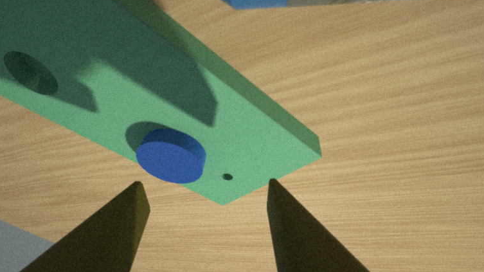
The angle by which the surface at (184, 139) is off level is 90 deg.
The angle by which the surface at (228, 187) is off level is 0 deg.
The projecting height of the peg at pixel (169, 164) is 1 cm.
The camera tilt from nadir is 46 deg.
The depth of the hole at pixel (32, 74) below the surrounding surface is 1 cm.
